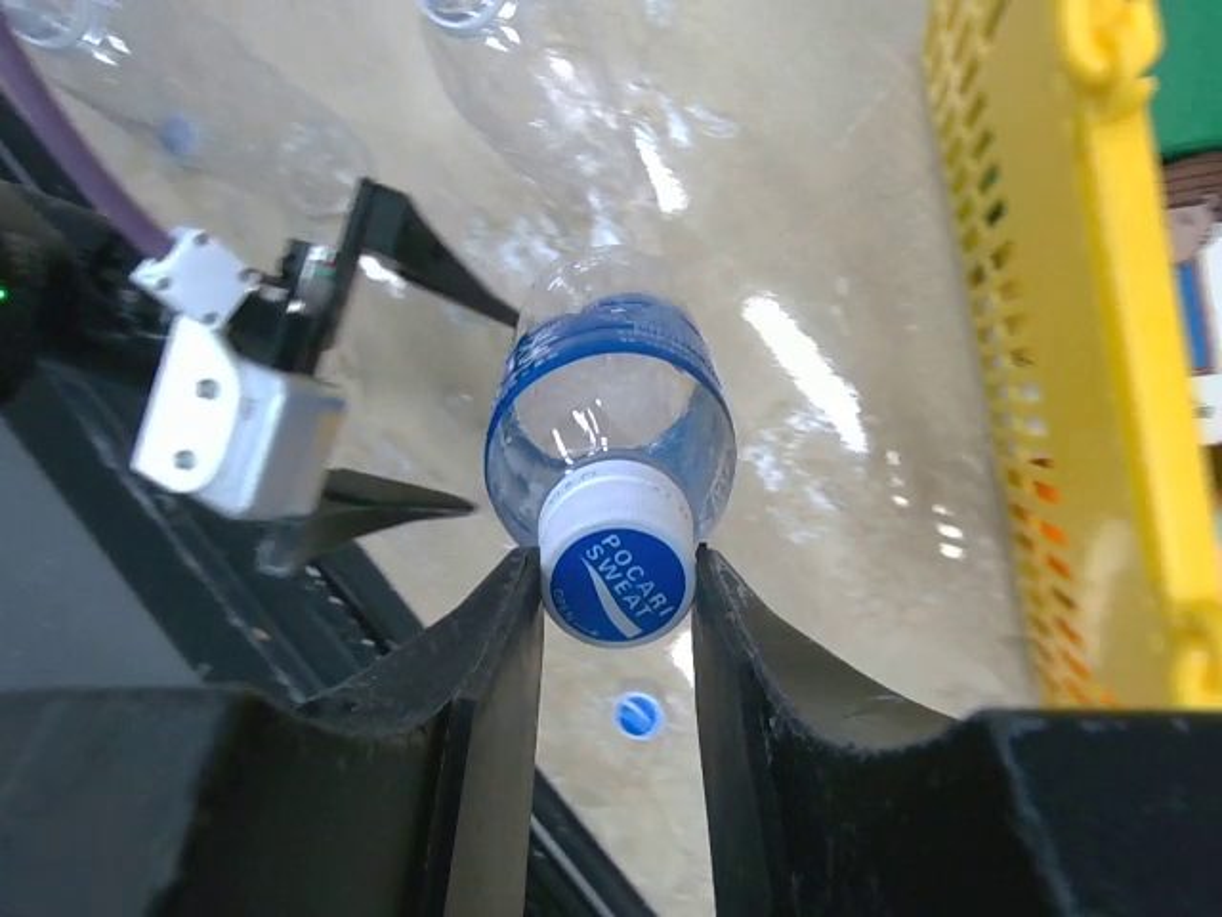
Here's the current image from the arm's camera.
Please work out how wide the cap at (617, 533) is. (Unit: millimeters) Approx. 27 millimeters.
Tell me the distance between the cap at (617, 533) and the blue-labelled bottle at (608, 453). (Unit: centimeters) Approx. 2.3 centimeters.
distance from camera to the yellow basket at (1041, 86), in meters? Approx. 0.237 meters.
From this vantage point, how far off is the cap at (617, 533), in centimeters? Approx. 13.1 centimeters.
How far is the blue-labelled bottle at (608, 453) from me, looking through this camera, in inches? Approx. 5.9 inches.
